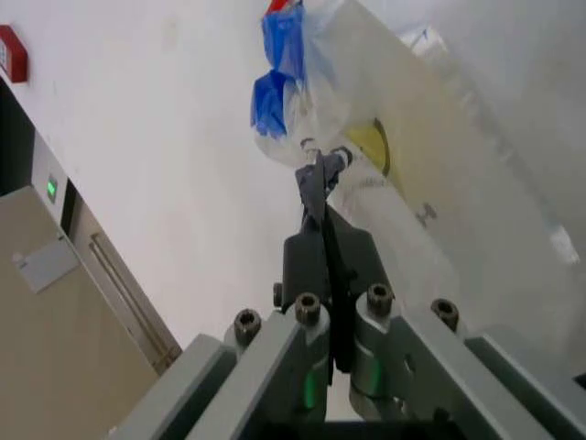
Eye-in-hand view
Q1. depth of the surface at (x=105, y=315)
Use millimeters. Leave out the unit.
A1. 2072

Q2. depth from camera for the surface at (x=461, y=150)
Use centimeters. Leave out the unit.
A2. 40.5

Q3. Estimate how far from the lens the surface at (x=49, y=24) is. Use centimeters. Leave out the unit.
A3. 76.5

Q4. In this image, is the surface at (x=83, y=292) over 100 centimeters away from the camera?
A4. Yep

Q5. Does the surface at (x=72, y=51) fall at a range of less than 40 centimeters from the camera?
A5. Nope

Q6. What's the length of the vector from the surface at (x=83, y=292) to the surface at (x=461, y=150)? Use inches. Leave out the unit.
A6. 93.8

